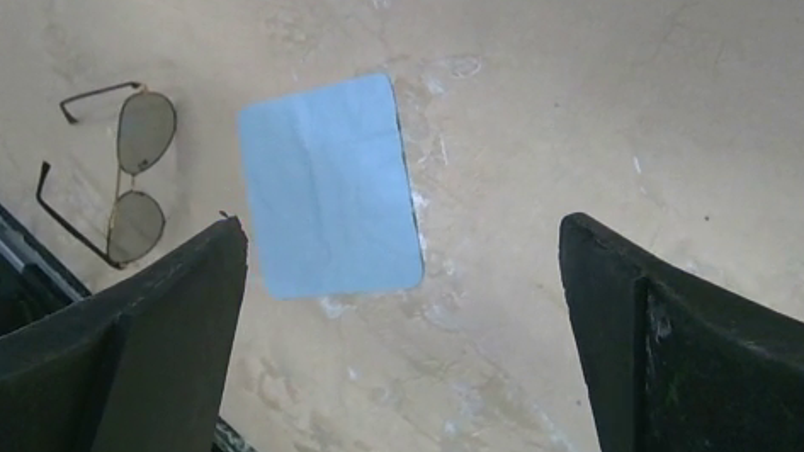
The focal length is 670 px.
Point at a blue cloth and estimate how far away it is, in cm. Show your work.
Position in the image: (320, 150)
Endpoints: (311, 90), (345, 293)
Size in pixels = √((345 - 311)² + (293 - 90)²) = 206 px
Physical size ≈ 14.0 cm
Depth = focal length × physical size / size in pixels = 670 × 14.0 / 206 = 45.5 cm
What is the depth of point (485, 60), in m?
0.393
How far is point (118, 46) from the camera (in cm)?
55.5
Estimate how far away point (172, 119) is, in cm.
52.1
